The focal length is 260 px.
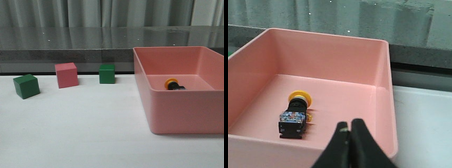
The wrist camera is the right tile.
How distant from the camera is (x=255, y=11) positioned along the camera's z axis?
25.60 inches

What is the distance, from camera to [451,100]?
1.698 ft

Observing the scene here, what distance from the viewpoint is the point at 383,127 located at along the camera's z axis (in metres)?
0.32

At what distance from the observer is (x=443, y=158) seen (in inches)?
14.73

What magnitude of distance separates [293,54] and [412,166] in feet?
1.02

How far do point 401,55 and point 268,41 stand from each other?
26.5cm

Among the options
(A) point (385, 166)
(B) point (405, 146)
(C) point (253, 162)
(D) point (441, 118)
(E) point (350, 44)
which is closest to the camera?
(A) point (385, 166)

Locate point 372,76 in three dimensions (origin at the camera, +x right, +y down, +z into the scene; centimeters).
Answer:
(6.6, -1.6, 53.1)

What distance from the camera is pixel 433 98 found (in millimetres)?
519

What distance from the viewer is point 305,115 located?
0.39 metres

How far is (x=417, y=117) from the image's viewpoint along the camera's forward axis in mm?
459

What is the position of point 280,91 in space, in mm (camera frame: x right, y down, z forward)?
(-111, 14, 496)

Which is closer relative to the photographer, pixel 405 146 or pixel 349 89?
pixel 405 146

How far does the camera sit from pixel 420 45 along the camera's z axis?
51.9 cm

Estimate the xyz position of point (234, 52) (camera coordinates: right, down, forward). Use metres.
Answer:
(-0.228, -0.070, 0.568)

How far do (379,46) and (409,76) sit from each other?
0.336 feet

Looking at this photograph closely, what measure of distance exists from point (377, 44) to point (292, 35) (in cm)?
16.9

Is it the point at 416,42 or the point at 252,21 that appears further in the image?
the point at 252,21

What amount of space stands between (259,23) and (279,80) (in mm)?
143

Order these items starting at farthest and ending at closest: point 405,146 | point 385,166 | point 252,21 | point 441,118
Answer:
1. point 252,21
2. point 441,118
3. point 405,146
4. point 385,166

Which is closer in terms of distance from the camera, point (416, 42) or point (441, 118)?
point (441, 118)

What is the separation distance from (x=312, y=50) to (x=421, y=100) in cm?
23.7

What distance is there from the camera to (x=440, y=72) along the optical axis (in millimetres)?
537
